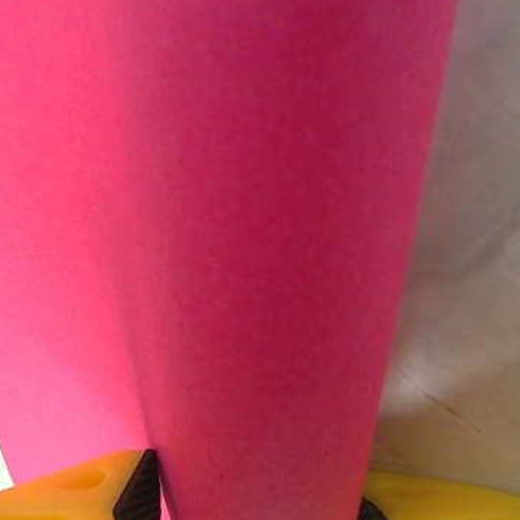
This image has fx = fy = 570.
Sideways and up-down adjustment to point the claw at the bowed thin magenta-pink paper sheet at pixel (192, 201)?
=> Left: 0.6 centimetres, up: 5.4 centimetres
